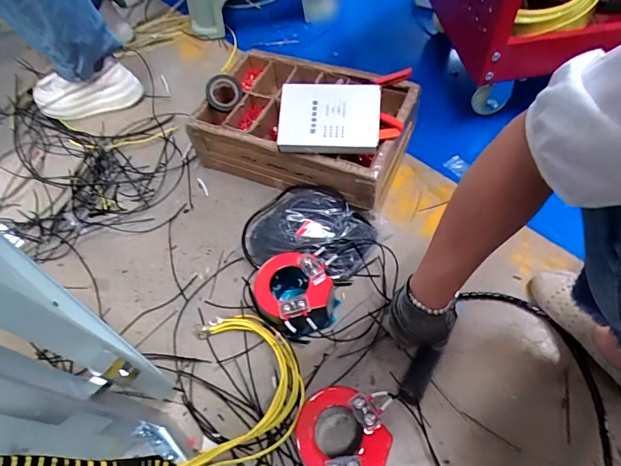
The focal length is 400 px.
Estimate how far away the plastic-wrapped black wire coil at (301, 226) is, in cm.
73.1
